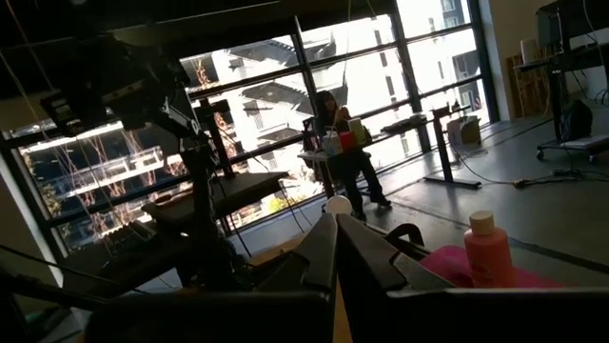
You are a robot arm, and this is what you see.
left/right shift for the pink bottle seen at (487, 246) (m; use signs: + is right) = +0.20
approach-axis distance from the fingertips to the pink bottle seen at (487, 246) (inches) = 9
